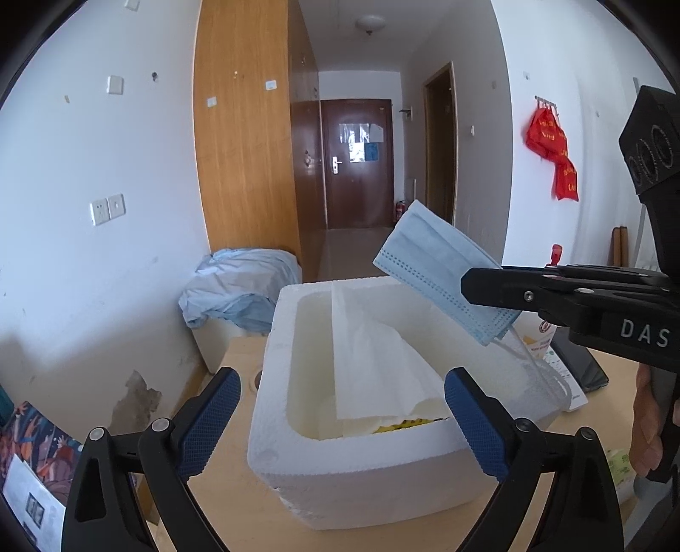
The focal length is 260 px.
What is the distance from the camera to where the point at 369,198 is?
3753 millimetres

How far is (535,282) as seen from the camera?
0.092 m

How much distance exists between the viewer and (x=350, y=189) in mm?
3677

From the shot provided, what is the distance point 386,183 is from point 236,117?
2900mm

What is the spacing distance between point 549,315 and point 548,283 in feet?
0.048

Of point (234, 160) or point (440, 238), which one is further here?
point (234, 160)

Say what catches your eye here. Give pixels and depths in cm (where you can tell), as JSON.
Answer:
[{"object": "white tissue", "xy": [374, 365], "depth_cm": 17.0}, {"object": "dark phone", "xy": [582, 370]}, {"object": "mask", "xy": [438, 268], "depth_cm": 14.4}, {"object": "white foam box", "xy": [374, 480], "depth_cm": 9.8}]

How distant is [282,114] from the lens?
1.135 metres

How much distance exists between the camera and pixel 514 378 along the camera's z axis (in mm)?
130

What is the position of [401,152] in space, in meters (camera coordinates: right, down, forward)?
(0.894, -2.119, 3.398)

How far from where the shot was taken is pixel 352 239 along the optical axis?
349.2 centimetres

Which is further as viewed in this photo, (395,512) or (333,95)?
(333,95)

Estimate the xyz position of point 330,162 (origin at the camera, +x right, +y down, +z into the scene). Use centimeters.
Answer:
(-16.8, -194.1, 348.2)

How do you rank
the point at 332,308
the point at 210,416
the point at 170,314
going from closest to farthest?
the point at 210,416, the point at 332,308, the point at 170,314

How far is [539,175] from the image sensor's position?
1.150 m

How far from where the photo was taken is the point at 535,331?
256 millimetres

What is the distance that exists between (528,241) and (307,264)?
1.516m

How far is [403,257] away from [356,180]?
3848mm
